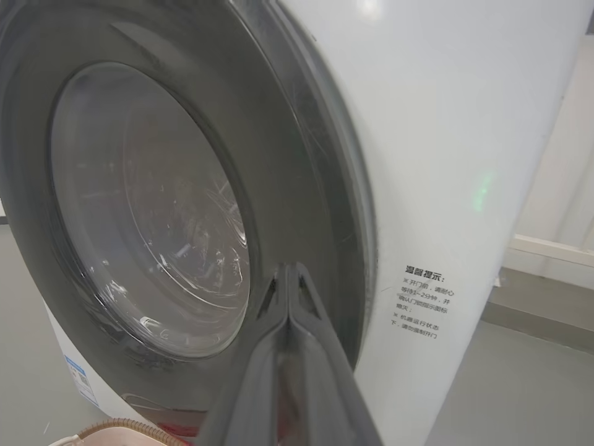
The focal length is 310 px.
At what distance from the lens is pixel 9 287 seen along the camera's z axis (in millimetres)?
964

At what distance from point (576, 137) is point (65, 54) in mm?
1274

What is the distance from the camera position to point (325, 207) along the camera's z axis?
16.7cm

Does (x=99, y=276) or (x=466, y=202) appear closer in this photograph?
(x=466, y=202)

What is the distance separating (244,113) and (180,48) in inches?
2.55

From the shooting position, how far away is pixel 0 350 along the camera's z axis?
27.88 inches

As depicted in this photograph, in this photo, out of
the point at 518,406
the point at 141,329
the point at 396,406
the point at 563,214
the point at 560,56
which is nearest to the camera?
the point at 560,56

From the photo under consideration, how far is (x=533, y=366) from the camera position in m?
0.841

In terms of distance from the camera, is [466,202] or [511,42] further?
[466,202]

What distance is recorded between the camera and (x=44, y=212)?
365 mm

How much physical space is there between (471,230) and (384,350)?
4.35 inches

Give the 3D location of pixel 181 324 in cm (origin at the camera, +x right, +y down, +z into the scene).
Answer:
(-14.6, 12.8, 36.5)

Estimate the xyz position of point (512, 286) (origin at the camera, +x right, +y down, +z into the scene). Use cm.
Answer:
(75.0, 22.3, 107.9)

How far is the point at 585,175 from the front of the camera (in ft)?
3.220

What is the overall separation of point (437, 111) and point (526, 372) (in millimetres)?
968

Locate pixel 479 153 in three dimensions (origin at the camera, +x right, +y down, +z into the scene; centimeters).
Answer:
(9.8, -3.7, 17.2)

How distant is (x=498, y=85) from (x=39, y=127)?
41.6 cm

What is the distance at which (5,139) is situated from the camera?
12.88 inches

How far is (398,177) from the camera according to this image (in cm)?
19.2

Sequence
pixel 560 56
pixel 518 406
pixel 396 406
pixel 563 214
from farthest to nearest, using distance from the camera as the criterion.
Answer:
1. pixel 563 214
2. pixel 518 406
3. pixel 396 406
4. pixel 560 56

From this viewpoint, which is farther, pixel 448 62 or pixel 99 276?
pixel 99 276

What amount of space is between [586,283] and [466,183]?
4.354 ft

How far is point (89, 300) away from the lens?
1.258 feet
